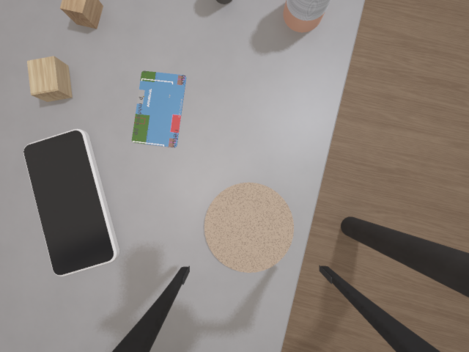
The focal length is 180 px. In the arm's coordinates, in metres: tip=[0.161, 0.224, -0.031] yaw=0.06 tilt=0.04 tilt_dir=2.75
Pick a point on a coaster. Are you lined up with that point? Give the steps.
Coaster: at (249, 227)
Where the gripper would land: (250, 242)
Error right in the picture: about 0.000 m
Error up in the picture: about 0.015 m
Picture right, in the arm's axes = (cos(yaw), sin(yaw)) = (cos(0.06), sin(0.06)) = (0.998, 0.060)
Picture up, in the arm's axes = (-sin(yaw), cos(yaw)) = (-0.060, 0.998)
Move = error right * picture right + error up * picture up = 0.000 * (0.998, 0.060) + 0.015 * (-0.060, 0.998) = (-0.001, 0.015) m
New position = tip + move = (0.161, 0.224) + (-0.001, 0.015) = (0.160, 0.239) m
Length of the move = sqrt((-0.001)^2 + 0.015^2) = 0.015 m
Lined up (within 0.02 m)? 0.015 < 0.02, so yes
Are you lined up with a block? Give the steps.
Block: at (49, 79)
Where the gripper would land: (250, 242)
Error right in the picture: about -0.219 m
Error up in the picture: about 0.178 m
Picture right, in the arm's axes = (cos(yaw), sin(yaw)) = (cos(0.06), sin(0.06)) = (0.998, 0.060)
Picture up, in the arm's axes = (-sin(yaw), cos(yaw)) = (-0.060, 0.998)
Move = error right * picture right + error up * picture up = -0.219 * (0.998, 0.060) + 0.178 * (-0.060, 0.998) = (-0.229, 0.165) m
New position = tip + move = (0.161, 0.224) + (-0.229, 0.165) = (-0.068, 0.389) m
Length of the move = sqrt((-0.229)^2 + 0.165^2) = 0.282 m
Lined up (within 0.02 m)? 0.282 >= 0.02, so no
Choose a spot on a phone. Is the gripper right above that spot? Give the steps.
Phone: at (71, 202)
Where the gripper would land: (250, 242)
Error right in the picture: about -0.200 m
Error up in the picture: about 0.043 m
Picture right, in the arm's axes = (cos(yaw), sin(yaw)) = (cos(0.06), sin(0.06)) = (0.998, 0.060)
Picture up, in the arm's axes = (-sin(yaw), cos(yaw)) = (-0.060, 0.998)
Move = error right * picture right + error up * picture up = -0.200 * (0.998, 0.060) + 0.043 * (-0.060, 0.998) = (-0.202, 0.031) m
New position = tip + move = (0.161, 0.224) + (-0.202, 0.031) = (-0.041, 0.255) m
Length of the move = sqrt((-0.202)^2 + 0.031^2) = 0.204 m
Lined up (within 0.02 m)? 0.204 >= 0.02, so no
